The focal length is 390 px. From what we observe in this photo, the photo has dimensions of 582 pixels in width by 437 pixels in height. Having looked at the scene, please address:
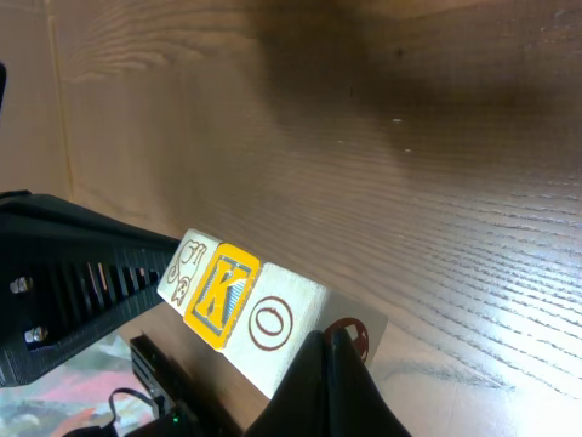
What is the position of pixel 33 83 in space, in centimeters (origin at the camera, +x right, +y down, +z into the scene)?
(-51.5, -27.2, 81.9)

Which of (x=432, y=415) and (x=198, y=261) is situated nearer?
(x=198, y=261)

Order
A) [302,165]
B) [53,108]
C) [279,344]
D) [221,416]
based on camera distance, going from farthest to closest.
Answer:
[53,108] > [221,416] > [302,165] > [279,344]

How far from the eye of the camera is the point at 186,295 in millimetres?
146

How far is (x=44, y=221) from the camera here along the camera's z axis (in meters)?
0.166

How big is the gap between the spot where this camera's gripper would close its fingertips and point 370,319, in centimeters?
2.5

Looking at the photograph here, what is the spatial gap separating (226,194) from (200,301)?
246 mm

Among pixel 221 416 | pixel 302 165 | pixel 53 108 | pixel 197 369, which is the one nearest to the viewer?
pixel 302 165

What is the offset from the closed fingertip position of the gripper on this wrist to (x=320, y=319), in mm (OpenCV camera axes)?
(2, -7, 10)

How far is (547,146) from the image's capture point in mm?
157

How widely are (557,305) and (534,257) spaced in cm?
2.2

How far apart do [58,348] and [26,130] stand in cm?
83.4

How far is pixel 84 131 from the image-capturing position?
78.4 cm

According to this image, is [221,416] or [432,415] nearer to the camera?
[432,415]

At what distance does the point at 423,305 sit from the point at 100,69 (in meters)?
0.635

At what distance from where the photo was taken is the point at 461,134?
186 mm

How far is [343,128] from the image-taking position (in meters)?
0.247

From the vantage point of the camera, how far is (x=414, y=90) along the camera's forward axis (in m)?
0.203

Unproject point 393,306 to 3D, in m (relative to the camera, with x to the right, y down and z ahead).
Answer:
(0.063, 0.054, 0.237)

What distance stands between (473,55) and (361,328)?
14.1 cm

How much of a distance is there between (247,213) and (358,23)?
0.183 meters

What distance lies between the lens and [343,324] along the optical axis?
0.350ft

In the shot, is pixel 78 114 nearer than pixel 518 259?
No

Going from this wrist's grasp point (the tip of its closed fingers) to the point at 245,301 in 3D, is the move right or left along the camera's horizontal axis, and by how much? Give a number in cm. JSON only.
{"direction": "left", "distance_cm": 2.0}

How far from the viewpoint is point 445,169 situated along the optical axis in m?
0.196

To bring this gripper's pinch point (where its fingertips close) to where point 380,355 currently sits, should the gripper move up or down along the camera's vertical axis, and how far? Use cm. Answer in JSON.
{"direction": "down", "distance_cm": 5.4}

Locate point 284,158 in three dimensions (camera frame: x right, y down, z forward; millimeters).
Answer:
(-4, -45, 299)
